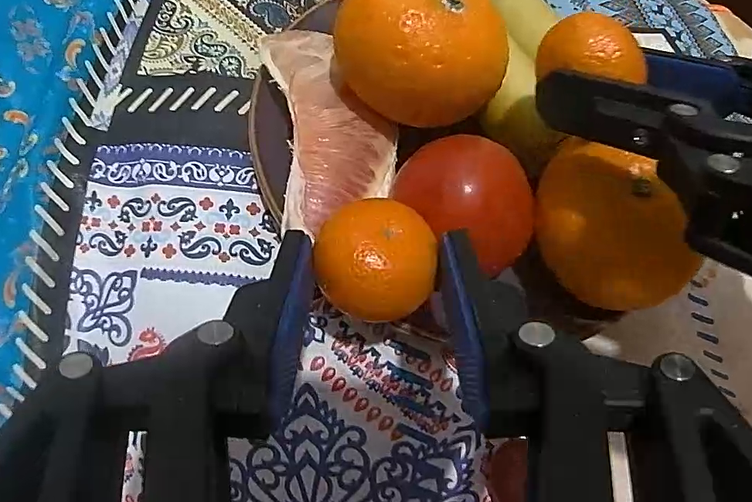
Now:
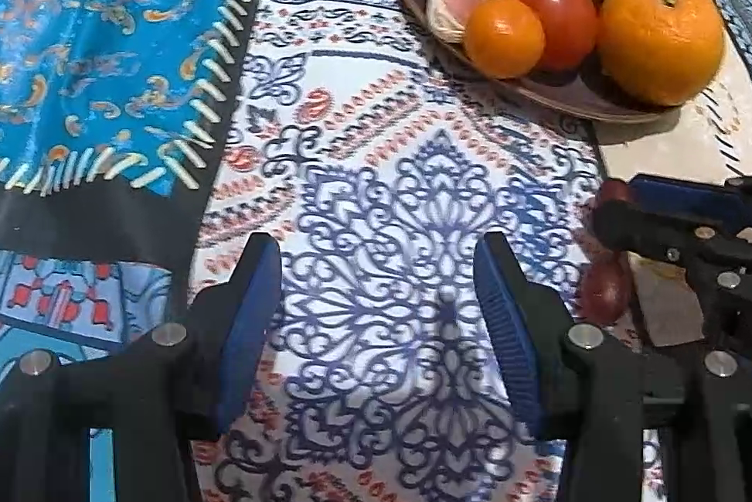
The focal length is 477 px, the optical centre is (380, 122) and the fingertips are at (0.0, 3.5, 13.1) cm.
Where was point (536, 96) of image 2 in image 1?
[428, 333]
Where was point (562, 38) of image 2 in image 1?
[477, 242]
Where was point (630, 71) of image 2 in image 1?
[578, 271]
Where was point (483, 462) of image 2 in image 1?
out of view
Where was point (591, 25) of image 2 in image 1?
[524, 219]
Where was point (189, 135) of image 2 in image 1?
[18, 386]
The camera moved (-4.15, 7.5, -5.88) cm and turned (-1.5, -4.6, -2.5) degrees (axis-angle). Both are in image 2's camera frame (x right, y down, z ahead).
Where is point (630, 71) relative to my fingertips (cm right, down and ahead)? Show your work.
Same point in image 1: (578, 271)
Lens distortion: too large to triangulate
Depth by eye: about 19.4 cm
Right of the camera: about 11.3 cm
Down from the camera: about -2.3 cm
Offset = (right, down, depth) - fingertips = (11.3, -2.3, 19.4) - (0.0, 3.5, 13.1) = (11.3, -5.8, 6.3) cm
Would closing now pinch that exact spot? no
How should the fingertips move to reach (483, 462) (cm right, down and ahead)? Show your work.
Same point in image 1: out of view, so can't triangulate
Depth by eye: about 11.7 cm
Right of the camera: about 3.2 cm
Down from the camera: about 10.5 cm
Offset = (right, down, depth) - fingertips = (3.2, 10.5, 11.7) - (0.0, 3.5, 13.1) = (3.2, 7.0, -1.4) cm
Would closing now pinch that exact spot? no
